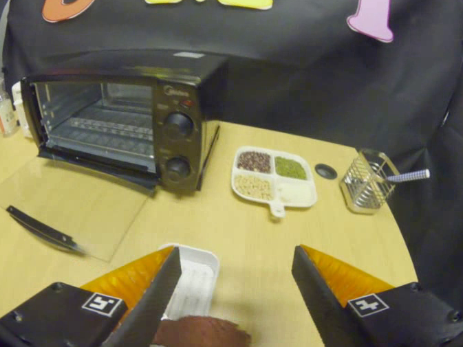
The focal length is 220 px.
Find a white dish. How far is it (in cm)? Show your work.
Pixel: (293, 191)
Endpoints: (231, 175), (315, 190)
Apparent span = √((315 - 231)² + (190 - 175)²) = 85 px
Actual span ≈ 15.4 cm
Depth = focal length · actual span / apparent span = 220 · 15.4 / 85 = 39.9 cm
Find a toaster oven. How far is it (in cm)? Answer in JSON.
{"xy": [122, 107], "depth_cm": 46.5}
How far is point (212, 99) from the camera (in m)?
0.308
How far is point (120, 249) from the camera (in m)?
0.240
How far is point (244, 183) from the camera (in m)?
0.375
